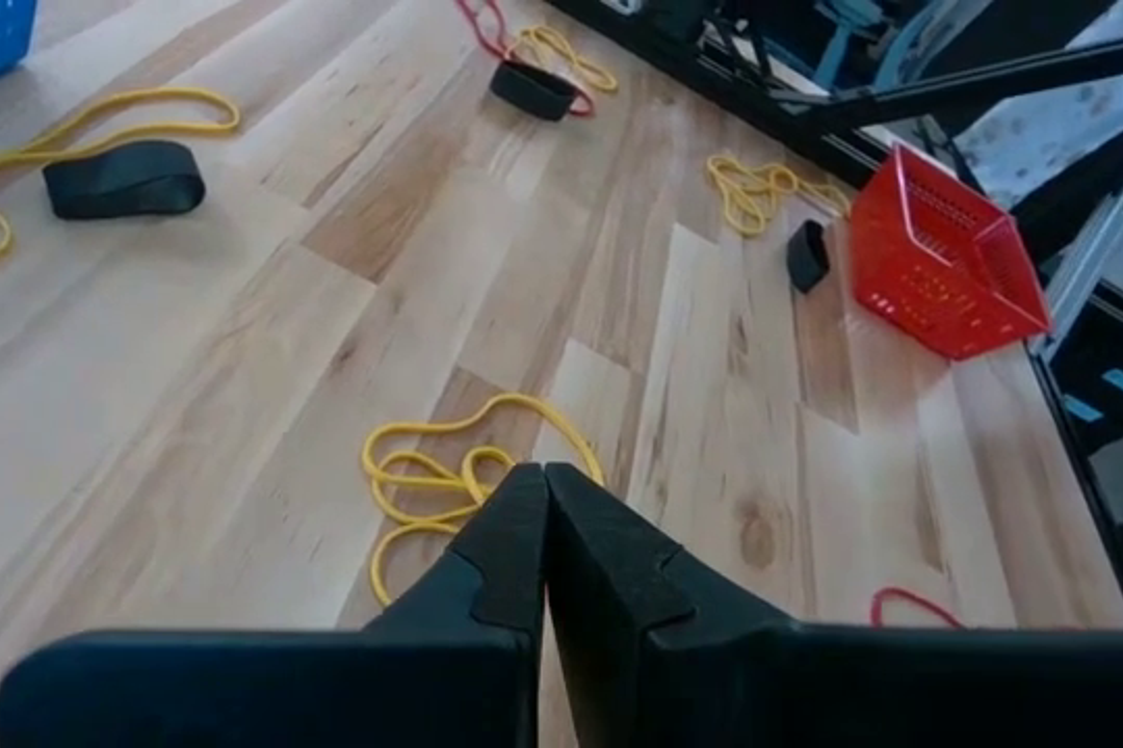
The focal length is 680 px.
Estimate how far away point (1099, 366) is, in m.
0.614
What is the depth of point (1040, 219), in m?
0.552
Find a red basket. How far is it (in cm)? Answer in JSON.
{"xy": [943, 266], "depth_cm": 41.3}
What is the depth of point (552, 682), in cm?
22.2
